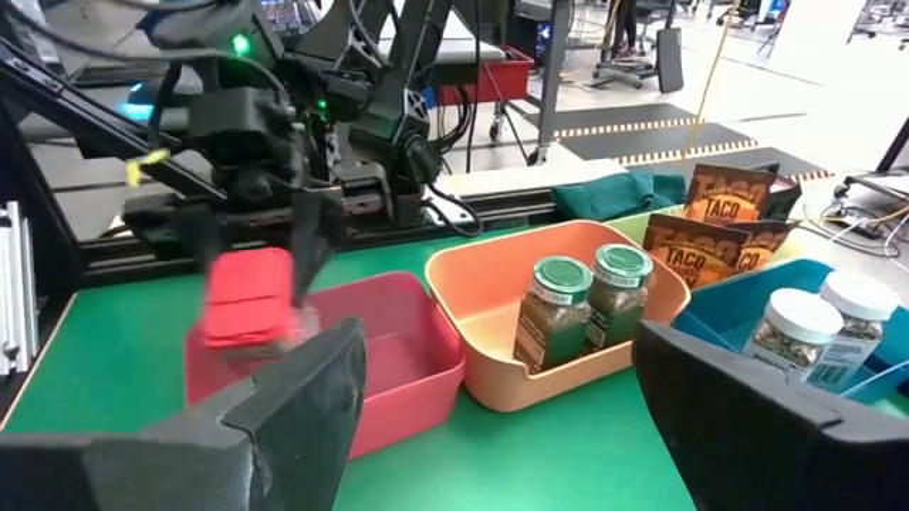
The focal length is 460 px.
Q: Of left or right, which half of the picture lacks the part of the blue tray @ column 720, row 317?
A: left
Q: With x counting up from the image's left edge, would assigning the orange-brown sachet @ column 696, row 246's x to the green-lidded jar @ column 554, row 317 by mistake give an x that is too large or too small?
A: too large
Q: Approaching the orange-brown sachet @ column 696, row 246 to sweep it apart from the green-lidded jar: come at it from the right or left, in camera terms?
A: left
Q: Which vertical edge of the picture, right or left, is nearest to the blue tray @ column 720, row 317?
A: right
